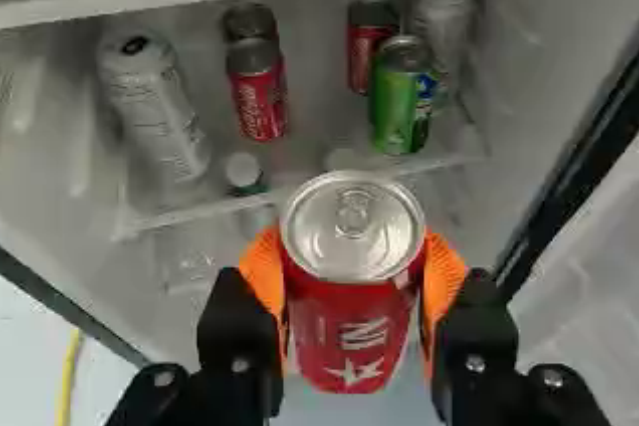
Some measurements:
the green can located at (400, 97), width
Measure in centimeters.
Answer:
~6.4 cm
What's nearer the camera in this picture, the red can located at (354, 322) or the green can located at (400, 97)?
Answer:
The red can
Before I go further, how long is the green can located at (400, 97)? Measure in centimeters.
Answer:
~12.5 cm
